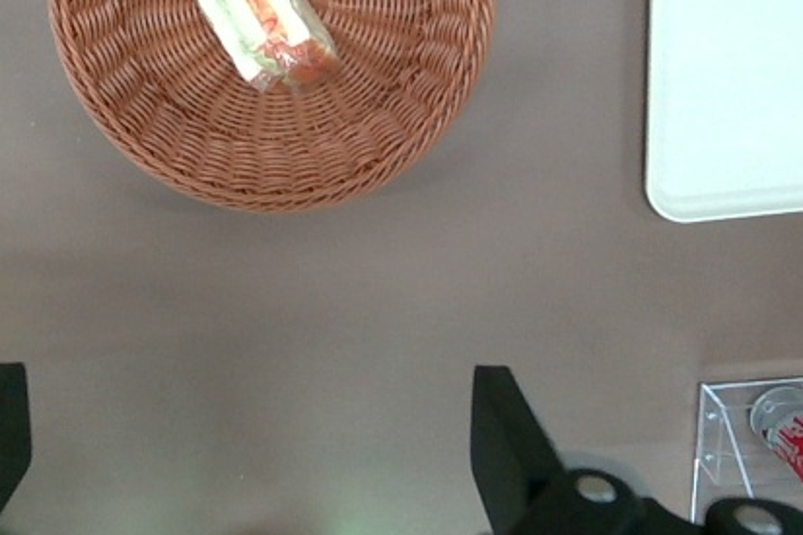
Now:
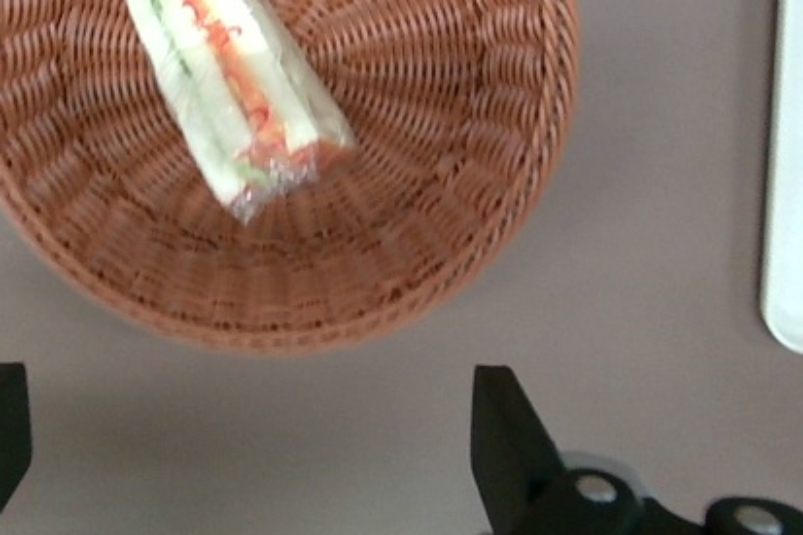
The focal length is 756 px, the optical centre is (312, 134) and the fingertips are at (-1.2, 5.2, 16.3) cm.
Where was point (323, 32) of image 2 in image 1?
out of view
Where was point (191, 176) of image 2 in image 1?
[217, 84]
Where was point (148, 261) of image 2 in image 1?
[186, 146]
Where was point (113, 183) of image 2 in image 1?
[159, 90]
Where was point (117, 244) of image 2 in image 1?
[163, 133]
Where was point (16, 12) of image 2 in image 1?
out of view
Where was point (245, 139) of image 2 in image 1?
[262, 37]
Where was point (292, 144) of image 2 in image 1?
[293, 41]
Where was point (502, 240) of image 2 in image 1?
[443, 126]
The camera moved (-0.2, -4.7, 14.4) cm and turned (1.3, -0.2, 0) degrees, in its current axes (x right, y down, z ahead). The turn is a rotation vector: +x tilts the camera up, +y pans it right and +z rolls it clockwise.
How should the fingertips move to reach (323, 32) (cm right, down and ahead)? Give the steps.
Match in image 1: out of view, so can't triangulate
Estimated depth ≈ 38.5 cm
Right of the camera = (x - centre x) × depth / focal length = (323 - 312) × 38.5 / 756 = 0.6 cm
Down from the camera = (y - centre y) × depth / focal length = (32 - 134) × 38.5 / 756 = -5.2 cm
From the fingertips = (right, down, depth) - fingertips = (0.6, -5.2, 38.5) - (-1.2, 5.2, 16.3) = (1.8, -10.4, 22.2) cm
Between the fingers? no
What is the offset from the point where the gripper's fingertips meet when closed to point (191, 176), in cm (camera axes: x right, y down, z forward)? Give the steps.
Match in image 1: (217, 84)
Lens distortion: small
Corrected for the turn = (217, 84) rotated by (-1.3, 0.2, 0) degrees = (220, 101)
Shift in y = 101 - 176 = -75 px
Pixels from centre = 101 - 134 = -33 px
Depth = (focal length × move down - pixels from centre × move ahead) / shift = (756 × (-4.7) - (-33) × 14.4) / (-75) = (-3553.2 - (-475.2)) / (-75) = -3078 / (-75) = 41.0 cm
Right of the camera = (x - centre x) × depth / focal length = (191 - 312) × 41.0 / 756 = -6.6 cm
Down from the camera = (y - centre y) × depth / focal length = (176 - 134) × 41.0 / 756 = 2.3 cm
From the fingertips = (right, down, depth) - fingertips = (-6.6, 2.3, 41.0) - (-1.2, 5.2, 16.3) = (-5.4, -2.9, 24.7) cm
Between the fingers? no
